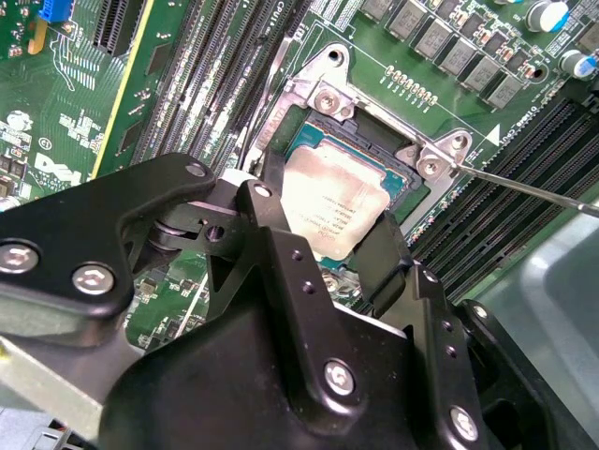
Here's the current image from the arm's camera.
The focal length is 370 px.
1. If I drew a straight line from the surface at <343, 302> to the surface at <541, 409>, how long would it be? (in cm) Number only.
10.5
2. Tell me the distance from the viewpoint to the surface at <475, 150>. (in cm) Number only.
14.1
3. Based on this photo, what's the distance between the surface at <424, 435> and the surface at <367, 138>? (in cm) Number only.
10.2
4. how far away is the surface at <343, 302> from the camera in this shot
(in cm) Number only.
18.4
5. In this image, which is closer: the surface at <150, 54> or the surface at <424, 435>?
surface at <424, 435>
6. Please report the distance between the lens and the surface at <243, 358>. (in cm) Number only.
6.4
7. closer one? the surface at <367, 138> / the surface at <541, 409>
surface at <541, 409>
